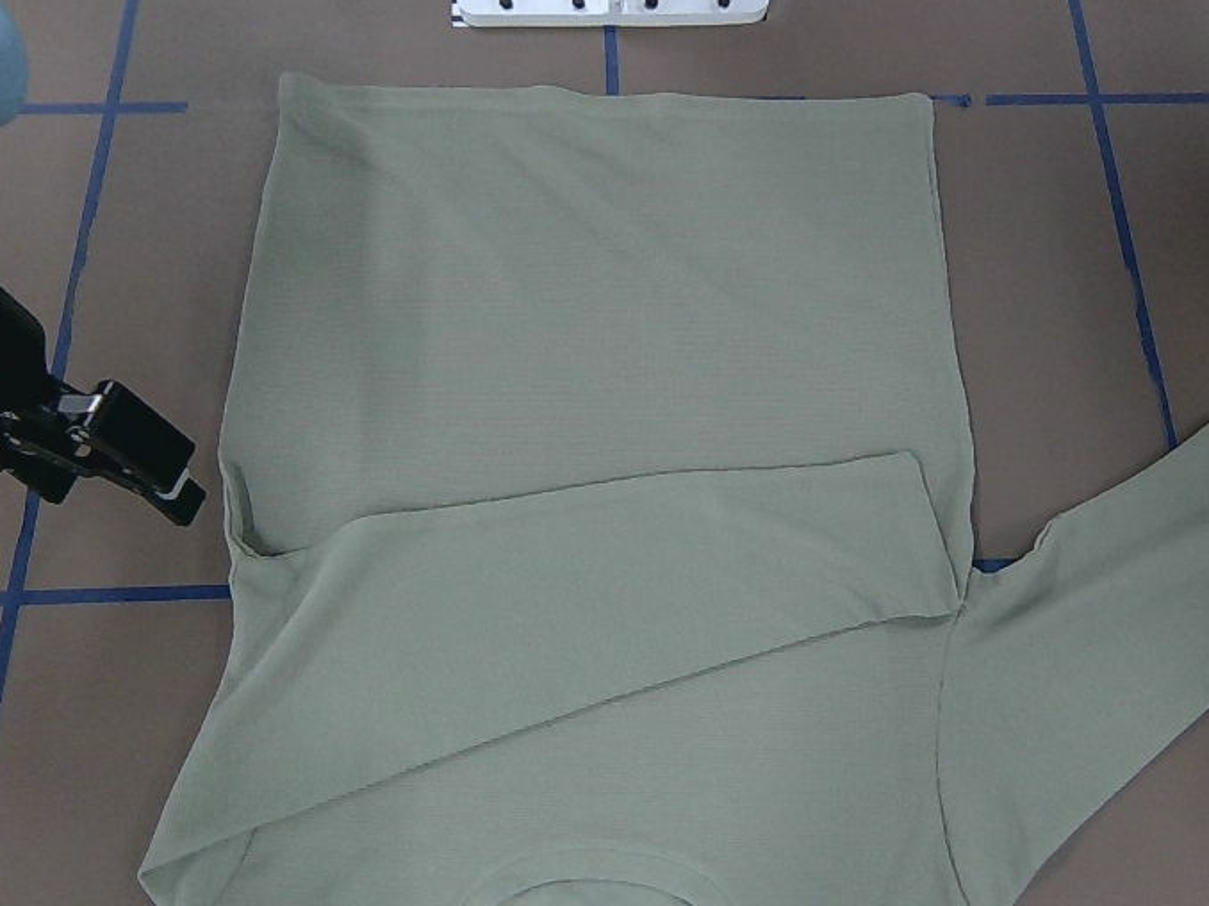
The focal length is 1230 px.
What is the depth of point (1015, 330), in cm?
92.9
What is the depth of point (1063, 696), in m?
0.812
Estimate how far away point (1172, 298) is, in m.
0.952
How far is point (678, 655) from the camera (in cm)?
80.7
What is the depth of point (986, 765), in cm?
78.9
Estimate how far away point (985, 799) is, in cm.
78.0
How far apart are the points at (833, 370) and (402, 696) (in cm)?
37.6
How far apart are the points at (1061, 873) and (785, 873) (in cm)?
17.3
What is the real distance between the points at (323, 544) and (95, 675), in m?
0.161
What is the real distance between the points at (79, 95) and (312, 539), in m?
0.433
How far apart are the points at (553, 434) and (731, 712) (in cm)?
23.2
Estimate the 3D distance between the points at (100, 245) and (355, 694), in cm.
40.5
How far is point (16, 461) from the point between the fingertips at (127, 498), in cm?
5.7
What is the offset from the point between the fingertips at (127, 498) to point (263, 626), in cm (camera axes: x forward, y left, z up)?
12.7, -2.8, -9.1
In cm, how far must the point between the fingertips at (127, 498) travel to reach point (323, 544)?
17.7
